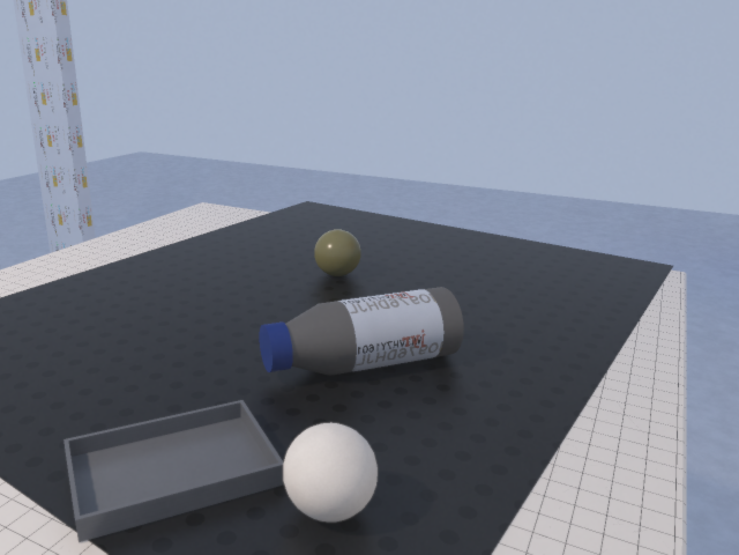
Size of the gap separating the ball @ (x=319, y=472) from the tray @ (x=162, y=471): 0.8 cm
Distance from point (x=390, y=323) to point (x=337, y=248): 17.4 cm
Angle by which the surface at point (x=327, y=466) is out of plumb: 42 deg
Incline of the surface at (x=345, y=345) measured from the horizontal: 77 deg
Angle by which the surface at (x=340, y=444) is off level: 23 deg
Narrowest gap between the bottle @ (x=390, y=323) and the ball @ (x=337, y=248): 12.4 cm
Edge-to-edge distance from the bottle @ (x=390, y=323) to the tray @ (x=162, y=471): 3.3 cm
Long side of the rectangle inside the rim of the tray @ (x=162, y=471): 9.2 cm
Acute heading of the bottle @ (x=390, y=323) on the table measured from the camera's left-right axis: 25 deg
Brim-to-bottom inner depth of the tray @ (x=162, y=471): 1.0 cm
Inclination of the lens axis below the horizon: 20 deg
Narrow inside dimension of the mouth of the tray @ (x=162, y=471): 6.0 cm
